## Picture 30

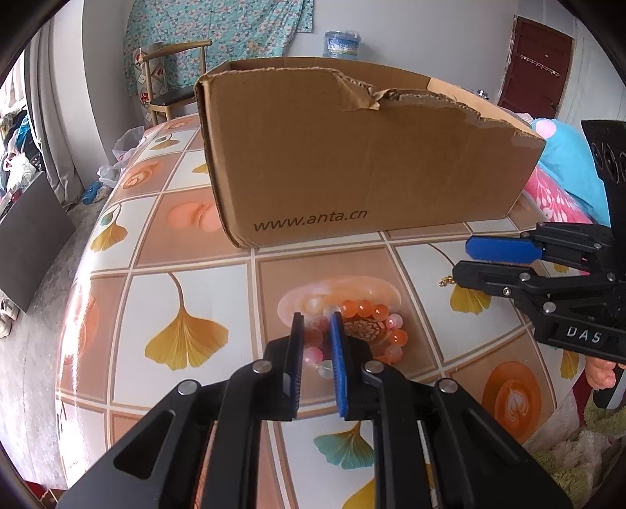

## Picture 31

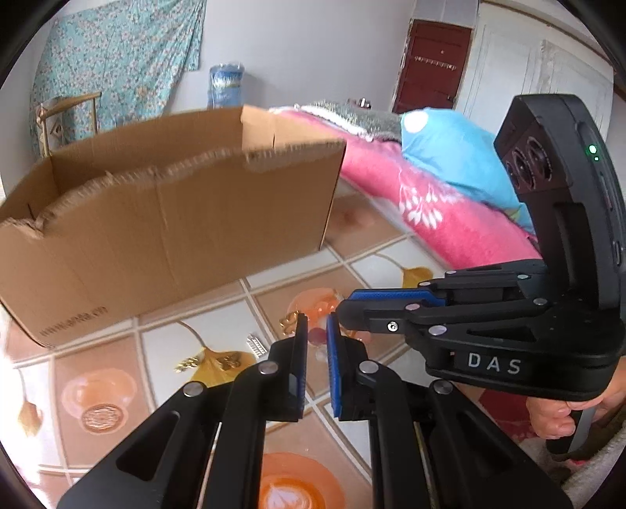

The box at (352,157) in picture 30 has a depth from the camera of 11.7 cm.
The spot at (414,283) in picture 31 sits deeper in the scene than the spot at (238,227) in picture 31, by 5.9 cm.
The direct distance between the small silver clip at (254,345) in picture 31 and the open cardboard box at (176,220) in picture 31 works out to 9.3 cm.
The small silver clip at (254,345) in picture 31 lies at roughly 15.0 cm from the camera.
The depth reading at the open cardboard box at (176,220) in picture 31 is 12.2 cm.
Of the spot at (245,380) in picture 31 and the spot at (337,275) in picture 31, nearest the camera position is the spot at (245,380) in picture 31.
